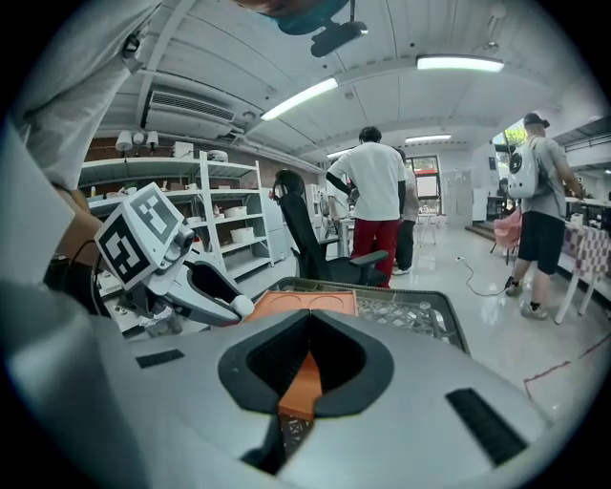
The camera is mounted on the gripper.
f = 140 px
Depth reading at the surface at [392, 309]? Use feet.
1.2 feet
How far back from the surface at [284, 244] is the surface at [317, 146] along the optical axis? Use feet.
1.9 feet
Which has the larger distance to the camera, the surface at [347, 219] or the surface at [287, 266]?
the surface at [287, 266]
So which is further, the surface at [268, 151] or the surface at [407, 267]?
the surface at [268, 151]
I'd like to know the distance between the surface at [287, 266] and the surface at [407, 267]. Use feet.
6.6 feet
